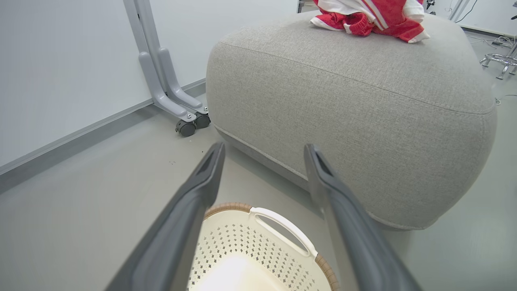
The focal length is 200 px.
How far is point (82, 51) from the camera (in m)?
0.493
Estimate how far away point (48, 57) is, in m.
0.441
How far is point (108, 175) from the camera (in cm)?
53.1
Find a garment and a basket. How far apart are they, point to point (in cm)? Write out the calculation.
Garment: at (390, 17), depth: about 33.2 cm
Basket: at (248, 259), depth: about 38.5 cm
Gap in the image plane: about 51.3 cm
Depth gap = 38.5 - 33.2 = 5.3 cm
Straight-line distance = sqrt(gap in the image plane^2 + depth gap^2) = sqrt(51.3^2 + 5.3^2) = 51.6 cm
